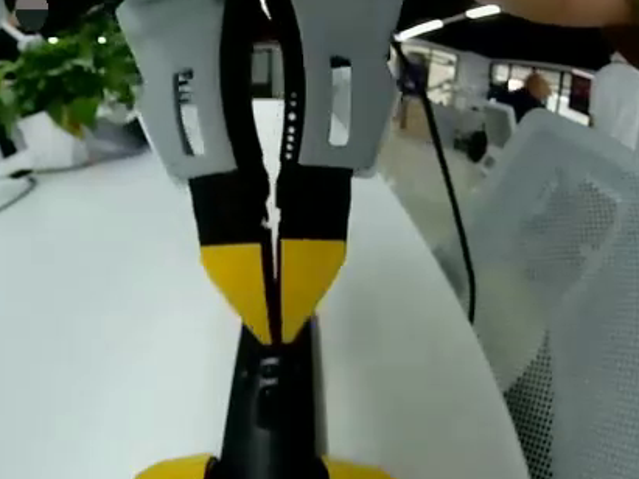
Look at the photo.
Which object has the greater depth, the black remote control at 277,430 or the potted plant at 59,80? Answer: Between the black remote control at 277,430 and the potted plant at 59,80, the more distant from the lens is the potted plant.
Point 81,69 is how far from the camera in centimetres? Answer: The estimated depth of point 81,69 from the camera is 39.5 cm.
What distance is there between the black remote control at 277,430 and the potted plant at 59,80 in centimetres? Answer: distance from the black remote control at 277,430 to the potted plant at 59,80 is roughly 60.5 cm
Find the distance between point 216,341 and the camera. Give it in centimetres. Answer: Measured from the camera, point 216,341 is 16.7 cm away.
Estimate how far from the lens point 313,420 is. Give it in centimetres. Answer: Measured from the camera, point 313,420 is 12.1 cm away.
Compare the depth of point 216,279 and point 193,288. Which is farther? Answer: In terms of distance to the camera, between point 216,279 and point 193,288 the larger belongs to point 193,288.
